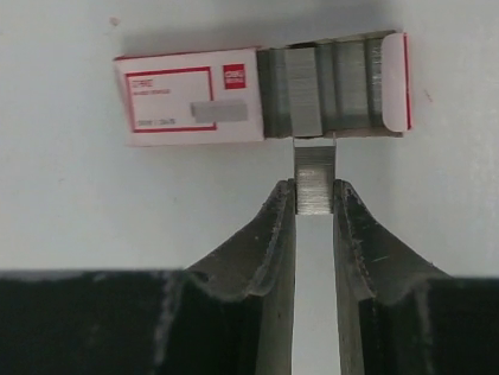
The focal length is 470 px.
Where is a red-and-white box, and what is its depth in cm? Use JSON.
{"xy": [184, 99], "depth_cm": 19.7}
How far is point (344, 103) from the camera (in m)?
0.187
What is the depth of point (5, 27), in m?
0.224
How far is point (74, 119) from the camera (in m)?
0.225
